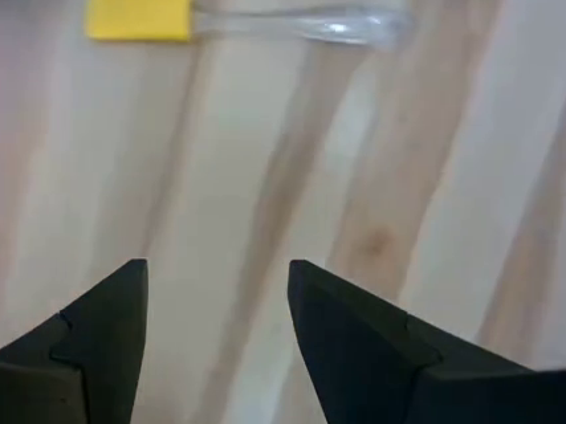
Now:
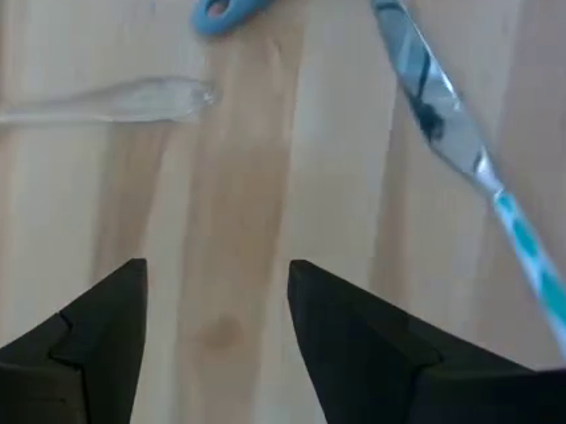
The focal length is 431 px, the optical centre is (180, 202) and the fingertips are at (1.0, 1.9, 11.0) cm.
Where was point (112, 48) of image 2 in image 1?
out of view
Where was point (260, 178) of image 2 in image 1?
[440, 108]
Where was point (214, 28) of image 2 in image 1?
out of view
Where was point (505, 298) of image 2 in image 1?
out of view
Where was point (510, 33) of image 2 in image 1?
out of view
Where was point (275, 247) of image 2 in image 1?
[441, 171]
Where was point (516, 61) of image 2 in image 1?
out of view
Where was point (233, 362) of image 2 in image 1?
[382, 270]
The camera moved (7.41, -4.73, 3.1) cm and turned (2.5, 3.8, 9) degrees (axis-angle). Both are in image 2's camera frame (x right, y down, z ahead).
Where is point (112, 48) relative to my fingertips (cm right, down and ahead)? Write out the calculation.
Match in image 1: out of view, so can't triangulate
Depth by eye ≈ 20.3 cm
Right of the camera = (x - centre x) · depth / focal length = (112 - 180) · 20.3 / 431 = -3.2 cm
Down from the camera = (y - centre y) · depth / focal length = (48 - 202) · 20.3 / 431 = -7.3 cm
From the fingertips = (right, down, depth) - fingertips = (-3.2, -7.3, 20.3) - (1.0, 1.9, 11.0) = (-4.2, -9.2, 9.3) cm
Would closing now pinch that exact spot? no
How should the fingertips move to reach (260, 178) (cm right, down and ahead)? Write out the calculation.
Match in image 1: (440, 108)
Lens distortion: small
With the camera's turn undone = (440, 108) rotated by (-2.5, -3.8, -9) degrees = (385, 95)
Disparity in x = 385 - 260 = 125 px
Pixels from centre = 385 - 180 = 205 px
Depth = (focal length · move right - pixels from centre · move ahead) / disparity = (431 · 7.41 - 205 · 3.1) / 125 = (3193.71 - 635.5) / 125 = 2558.21 / 125 = 20.5 cm
Right of the camera = (x - centre x) · depth / focal length = (260 - 180) · 20.5 / 431 = 3.8 cm
Down from the camera = (y - centre y) · depth / focal length = (178 - 202) · 20.5 / 431 = -1.1 cm
From the fingertips = (right, down, depth) - fingertips = (3.8, -1.1, 20.5) - (1.0, 1.9, 11.0) = (2.8, -3.0, 9.5) cm
Would closing now pinch that exact spot? no
